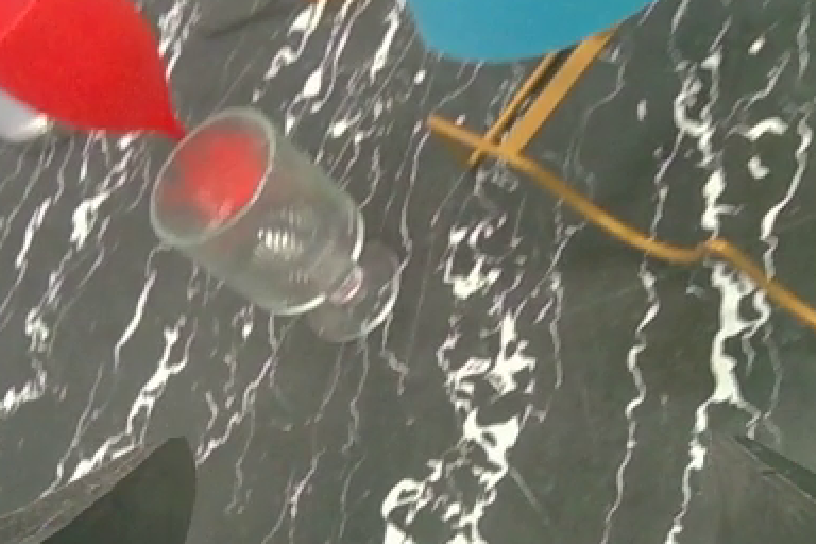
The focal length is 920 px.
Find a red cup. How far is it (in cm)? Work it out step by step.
Position in the image: (47, 28)
Edges: (28, 103), (130, 1)
Apparent span = sqrt((130 - 28)**2 + (103 - 1)**2) = 144 px
Real span ~ 7.2 cm
Depth = focal length * real span / apparent span = 920 * 7.2 / 144 = 46.0 cm
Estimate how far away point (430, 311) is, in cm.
45.4
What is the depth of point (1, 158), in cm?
71.1
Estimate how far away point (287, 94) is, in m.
0.577
